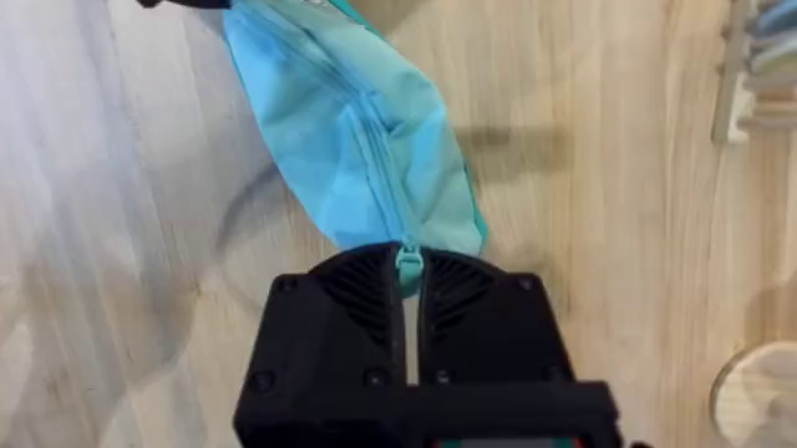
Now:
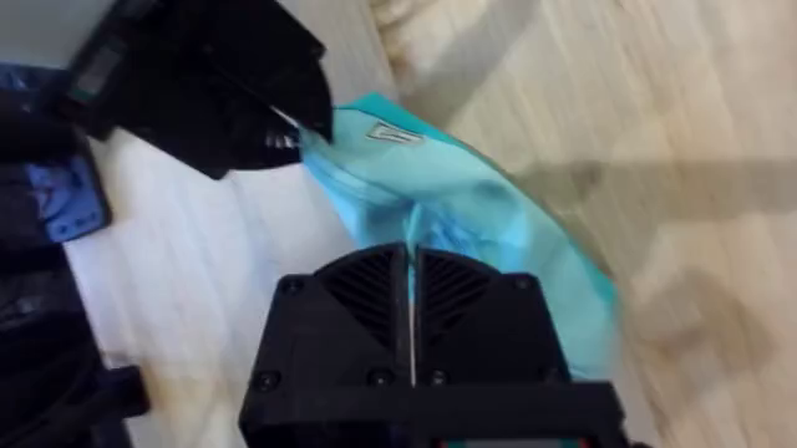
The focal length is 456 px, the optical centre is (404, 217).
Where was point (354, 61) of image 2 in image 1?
out of view
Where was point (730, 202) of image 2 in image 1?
[585, 171]
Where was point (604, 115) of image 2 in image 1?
[510, 76]
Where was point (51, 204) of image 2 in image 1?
out of view
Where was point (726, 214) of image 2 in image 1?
[580, 180]
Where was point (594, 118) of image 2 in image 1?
[501, 77]
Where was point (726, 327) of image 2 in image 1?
[560, 269]
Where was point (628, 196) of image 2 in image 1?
[513, 151]
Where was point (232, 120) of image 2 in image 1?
out of view
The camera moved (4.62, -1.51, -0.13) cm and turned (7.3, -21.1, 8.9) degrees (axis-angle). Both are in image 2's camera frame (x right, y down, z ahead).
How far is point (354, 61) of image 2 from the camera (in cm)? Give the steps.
Match in image 1: out of view, so can't triangulate
Depth by eye ≈ 32.6 cm
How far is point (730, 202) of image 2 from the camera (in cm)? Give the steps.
Match in image 1: (585, 171)
Lens distortion: small
Corrected for the turn = (585, 171) rotated by (-7.3, 21.1, -8.9) degrees = (813, 176)
Parallax in x = 813 - 730 = 83 px
Pixels from centre = 813 - 404 = 409 px
Depth = (focal length · move right - pixels from centre · move ahead) / parallax = (456 · 4.62 - 409 · (-0.13)) / 83 = (2106.72 - (-53.17)) / 83 = 2159.89 / 83 = 26.0 cm
